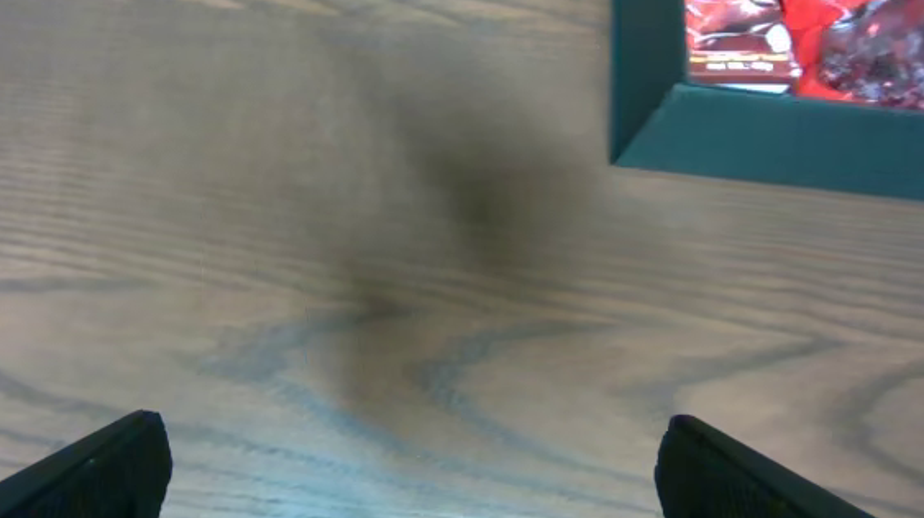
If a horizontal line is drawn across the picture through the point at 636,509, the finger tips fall above it.
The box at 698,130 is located 23.2 cm from the end effector's fingertips.
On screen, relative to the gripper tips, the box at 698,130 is higher.
